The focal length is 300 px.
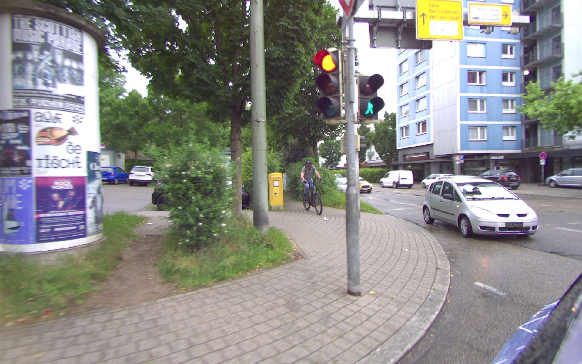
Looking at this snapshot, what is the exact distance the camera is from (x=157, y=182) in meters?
4.27

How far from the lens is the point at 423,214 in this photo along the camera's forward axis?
431 inches

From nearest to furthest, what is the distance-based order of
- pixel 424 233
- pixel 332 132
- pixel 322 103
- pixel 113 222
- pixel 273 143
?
pixel 322 103 < pixel 113 222 < pixel 424 233 < pixel 332 132 < pixel 273 143

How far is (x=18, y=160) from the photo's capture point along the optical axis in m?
3.88

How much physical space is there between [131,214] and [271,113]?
4501mm

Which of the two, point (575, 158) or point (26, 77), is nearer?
point (26, 77)

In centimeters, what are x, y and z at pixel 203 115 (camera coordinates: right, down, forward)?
(-223, -163, 803)

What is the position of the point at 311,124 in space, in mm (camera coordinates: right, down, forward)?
(1251, -2604, 15189)

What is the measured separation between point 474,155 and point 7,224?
128ft

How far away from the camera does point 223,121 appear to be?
8862 mm

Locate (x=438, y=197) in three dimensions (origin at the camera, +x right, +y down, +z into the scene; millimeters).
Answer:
(4936, 598, 9830)

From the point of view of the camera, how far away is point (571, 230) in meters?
8.16

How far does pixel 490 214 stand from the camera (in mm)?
7701

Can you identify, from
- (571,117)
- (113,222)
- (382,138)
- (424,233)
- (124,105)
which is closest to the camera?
(113,222)

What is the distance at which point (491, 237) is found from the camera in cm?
787

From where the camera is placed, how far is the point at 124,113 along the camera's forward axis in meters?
27.6

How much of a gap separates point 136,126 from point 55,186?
26.5 metres

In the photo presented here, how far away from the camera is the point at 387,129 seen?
42896 mm

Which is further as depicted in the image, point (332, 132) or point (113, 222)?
point (332, 132)

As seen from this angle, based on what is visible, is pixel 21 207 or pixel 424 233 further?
pixel 424 233

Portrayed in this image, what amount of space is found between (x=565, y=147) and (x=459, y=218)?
29.2 m

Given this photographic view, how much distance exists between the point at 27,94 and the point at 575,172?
3391 cm

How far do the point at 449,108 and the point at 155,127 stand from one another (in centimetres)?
2935
